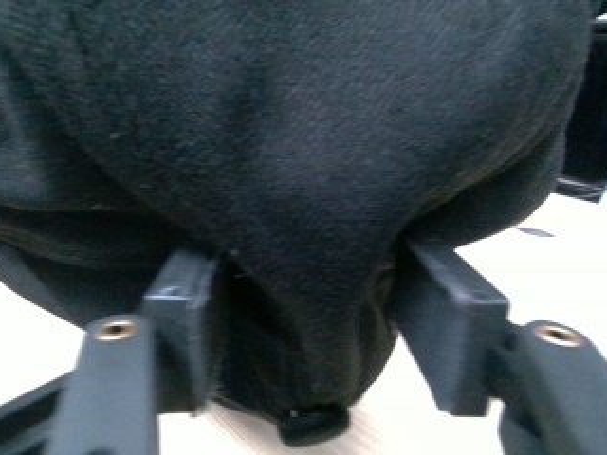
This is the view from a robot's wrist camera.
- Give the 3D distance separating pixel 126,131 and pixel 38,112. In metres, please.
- 0.02 metres
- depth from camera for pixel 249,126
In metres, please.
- 0.08 metres
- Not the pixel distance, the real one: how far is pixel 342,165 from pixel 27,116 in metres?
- 0.06 metres
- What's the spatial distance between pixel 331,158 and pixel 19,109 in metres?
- 0.06 metres
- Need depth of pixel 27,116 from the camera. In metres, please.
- 0.08 metres
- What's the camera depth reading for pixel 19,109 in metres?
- 0.08 metres
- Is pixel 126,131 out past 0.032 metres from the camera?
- yep
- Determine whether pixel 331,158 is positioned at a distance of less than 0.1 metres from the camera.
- yep
